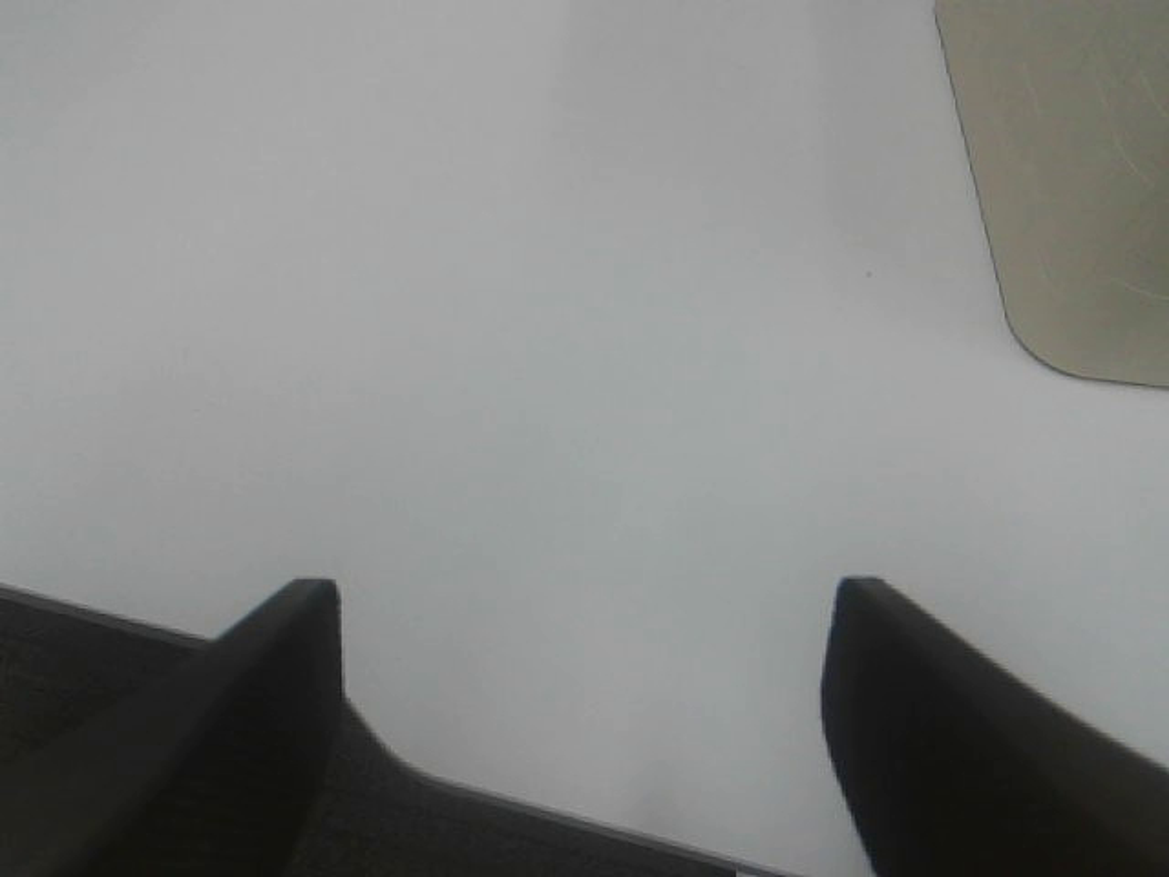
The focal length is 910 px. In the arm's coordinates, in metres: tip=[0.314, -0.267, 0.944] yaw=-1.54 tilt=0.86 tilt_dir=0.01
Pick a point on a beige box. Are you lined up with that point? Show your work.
Beige box: pixel (1076, 183)
Going straight down, the gripper lands at: (557, 803)
Gap right in the picture ≈ 0.217 m
Gap up in the picture ≈ 0.237 m
Picture right, in the arm's axes = (cos(yaw), sin(yaw)) = (cos(-1.54), sin(-1.54)) = (0.031, -1.000)
Picture up, in the arm's axes = (-sin(yaw), cos(yaw)) = (1.000, 0.031)
Move = gap right × picture right + gap up × picture up = 0.217 × (0.031, -1.000) + 0.237 × (1.000, 0.031) = (0.244, -0.210) m
Goal = tip + move = (0.314, -0.267) + (0.244, -0.210) = (0.558, -0.477) m
Length of the move = √(0.244² + (-0.210)²) = 0.322 m
Lined up (within 0.02 m)? 0.322 ≥ 0.02, so no
